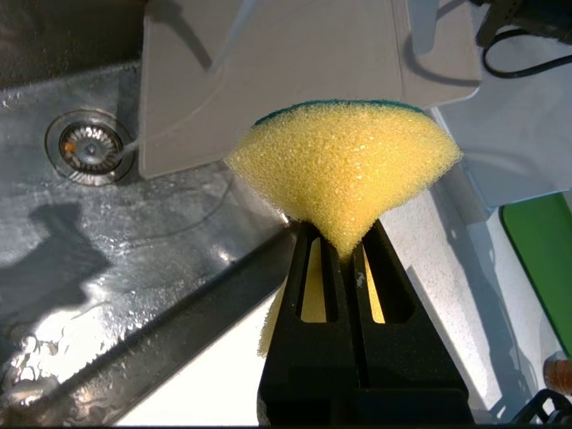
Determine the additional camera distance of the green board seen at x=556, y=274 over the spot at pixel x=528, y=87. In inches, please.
10.2
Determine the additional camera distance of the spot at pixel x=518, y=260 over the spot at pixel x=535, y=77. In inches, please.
7.6
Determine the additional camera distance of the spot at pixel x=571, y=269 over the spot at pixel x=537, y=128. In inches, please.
11.6
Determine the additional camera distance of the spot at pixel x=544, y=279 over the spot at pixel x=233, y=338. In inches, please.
12.1
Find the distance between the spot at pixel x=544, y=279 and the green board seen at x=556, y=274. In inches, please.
2.3
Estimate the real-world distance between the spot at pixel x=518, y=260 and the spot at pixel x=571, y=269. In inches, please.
8.9
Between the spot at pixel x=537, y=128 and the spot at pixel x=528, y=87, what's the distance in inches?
2.0
